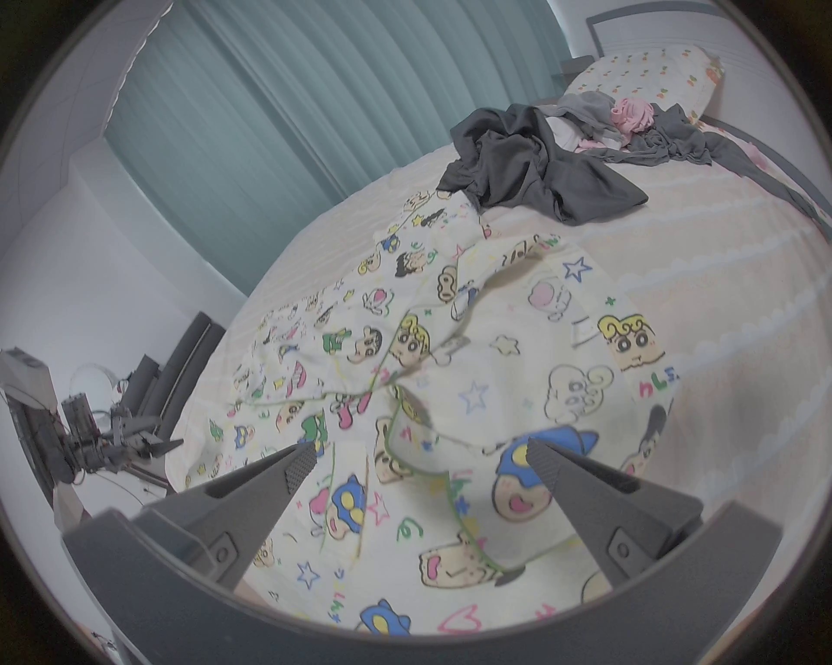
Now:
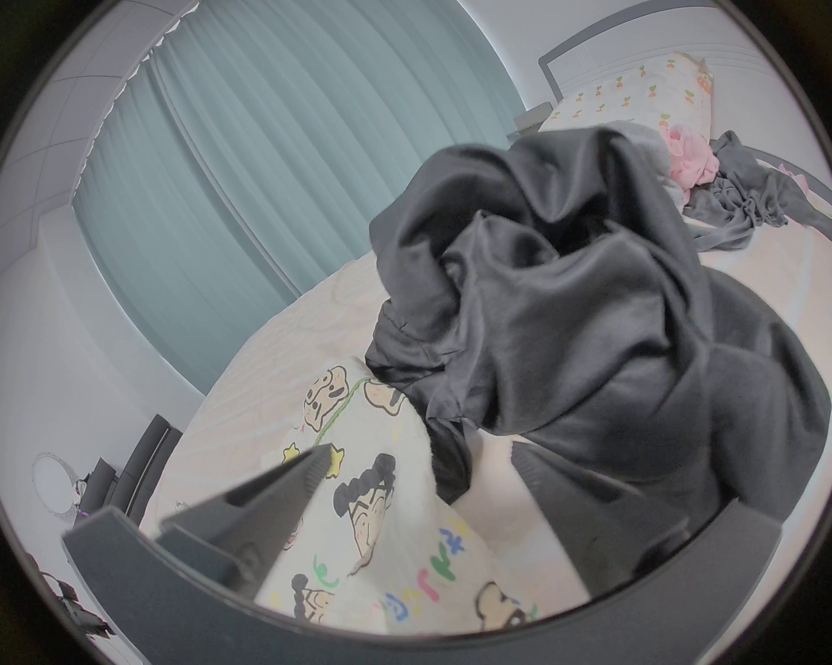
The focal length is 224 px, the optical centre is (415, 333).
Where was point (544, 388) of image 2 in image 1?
[502, 174]
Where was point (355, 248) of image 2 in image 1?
[399, 158]
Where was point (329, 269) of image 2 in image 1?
[375, 177]
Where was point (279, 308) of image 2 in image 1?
[325, 210]
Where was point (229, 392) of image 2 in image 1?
[300, 258]
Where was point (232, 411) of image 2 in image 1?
[314, 259]
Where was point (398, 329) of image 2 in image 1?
[456, 171]
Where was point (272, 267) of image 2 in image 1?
[322, 173]
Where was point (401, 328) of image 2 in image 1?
[457, 170]
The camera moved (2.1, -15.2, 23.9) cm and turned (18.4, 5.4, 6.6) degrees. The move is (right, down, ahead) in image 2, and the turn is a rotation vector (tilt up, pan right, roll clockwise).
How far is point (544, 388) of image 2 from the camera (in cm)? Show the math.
Match in image 1: (502, 174)
Lens distortion: too large to triangulate
Depth by eye ≈ 7.6 cm
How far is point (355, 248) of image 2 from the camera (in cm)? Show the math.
Match in image 1: (399, 158)
Lens distortion: too large to triangulate
Depth by eye ≈ 116.0 cm
